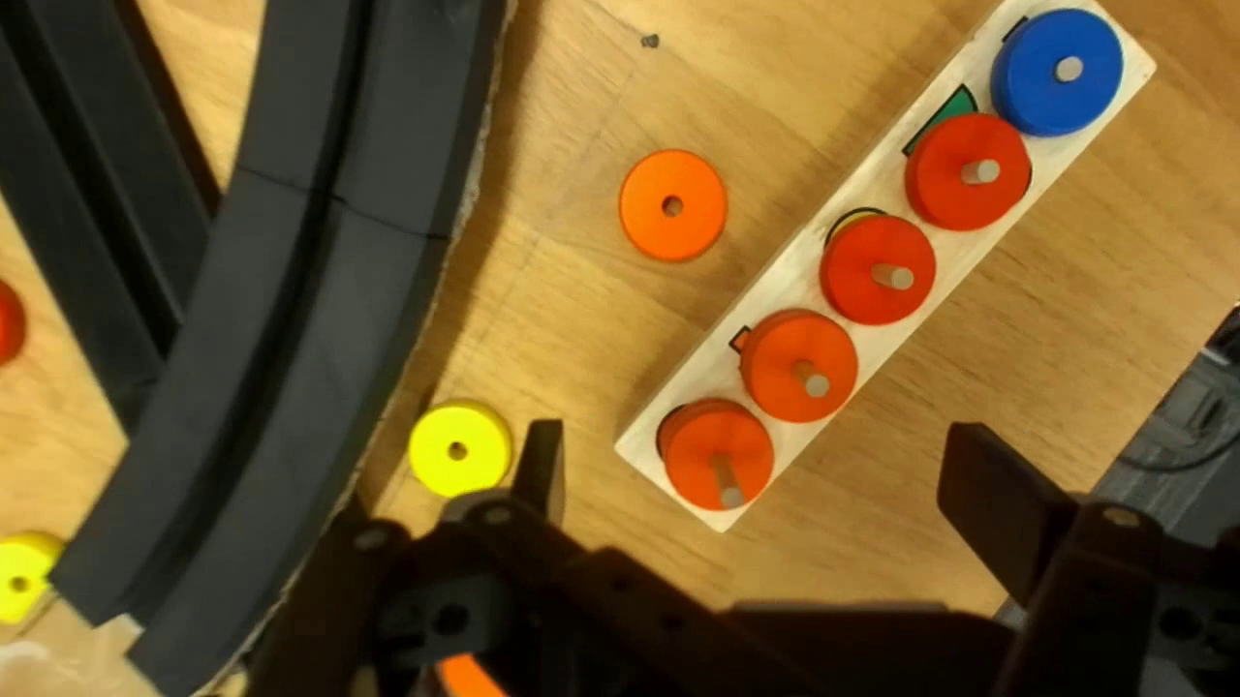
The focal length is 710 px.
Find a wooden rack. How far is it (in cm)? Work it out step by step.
Location: (793, 281)
Edge pixels: (827, 200), (940, 303)
Apparent size = √((940 - 827)² + (303 - 200)²) = 153 px
True size ≈ 5.3 cm
Distance = focal length · true size / apparent size = 710 · 5.3 / 153 = 24.6 cm
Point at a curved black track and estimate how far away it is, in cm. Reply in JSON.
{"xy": [387, 195], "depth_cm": 20.5}
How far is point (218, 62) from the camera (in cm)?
24.4
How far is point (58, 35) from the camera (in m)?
0.232
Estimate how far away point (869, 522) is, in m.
0.275
